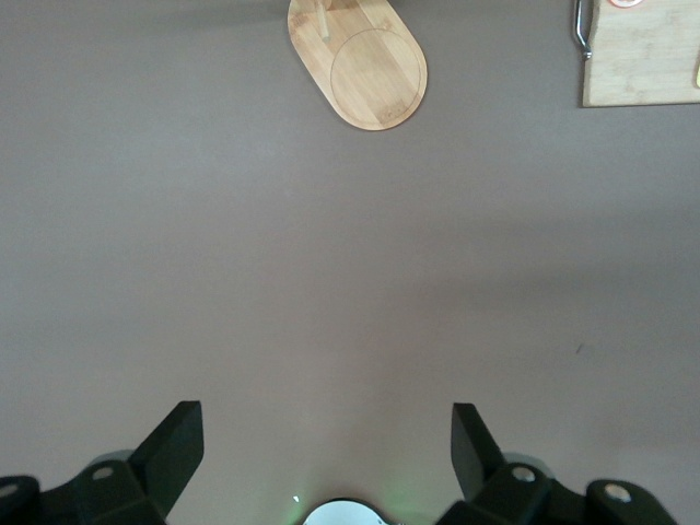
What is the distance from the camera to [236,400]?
68.0cm

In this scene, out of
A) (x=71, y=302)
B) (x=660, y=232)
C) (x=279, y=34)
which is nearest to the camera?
(x=279, y=34)

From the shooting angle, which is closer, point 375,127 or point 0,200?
point 375,127

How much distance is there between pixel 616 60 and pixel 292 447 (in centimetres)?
73.3

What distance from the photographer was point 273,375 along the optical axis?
66.9 centimetres

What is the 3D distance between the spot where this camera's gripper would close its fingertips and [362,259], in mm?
468

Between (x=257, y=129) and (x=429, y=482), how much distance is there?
62.0 centimetres

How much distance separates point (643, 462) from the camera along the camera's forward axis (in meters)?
0.681

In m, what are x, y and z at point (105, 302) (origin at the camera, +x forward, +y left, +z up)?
(0.652, 0.384, -0.054)

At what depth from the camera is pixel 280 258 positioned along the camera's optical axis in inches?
24.79

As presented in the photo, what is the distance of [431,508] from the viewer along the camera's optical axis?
2.332 feet

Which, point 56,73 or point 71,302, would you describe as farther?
point 71,302

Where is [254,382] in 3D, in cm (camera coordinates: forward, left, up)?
(67.2, 15.8, -18.3)

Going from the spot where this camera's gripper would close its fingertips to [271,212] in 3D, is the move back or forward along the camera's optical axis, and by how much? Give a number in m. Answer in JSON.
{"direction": "forward", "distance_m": 0.452}

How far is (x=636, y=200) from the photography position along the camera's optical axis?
59.6 cm

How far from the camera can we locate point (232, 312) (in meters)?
0.649

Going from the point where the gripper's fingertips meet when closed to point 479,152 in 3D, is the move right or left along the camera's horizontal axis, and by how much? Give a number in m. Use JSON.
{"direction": "right", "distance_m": 0.186}

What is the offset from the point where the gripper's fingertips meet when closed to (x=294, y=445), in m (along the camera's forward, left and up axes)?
(0.530, 0.086, -0.231)

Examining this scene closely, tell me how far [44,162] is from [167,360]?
1.126 feet

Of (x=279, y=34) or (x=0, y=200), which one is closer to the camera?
(x=279, y=34)

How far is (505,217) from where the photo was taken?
0.607 m

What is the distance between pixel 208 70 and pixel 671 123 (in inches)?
25.09

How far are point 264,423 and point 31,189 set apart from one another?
1.640 feet

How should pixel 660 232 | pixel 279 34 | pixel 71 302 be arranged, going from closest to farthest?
1. pixel 279 34
2. pixel 660 232
3. pixel 71 302

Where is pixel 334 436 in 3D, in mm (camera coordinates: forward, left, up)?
(688, 32, -276)

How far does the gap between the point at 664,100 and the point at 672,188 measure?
4.80 inches

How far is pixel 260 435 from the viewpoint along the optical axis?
69.2 cm
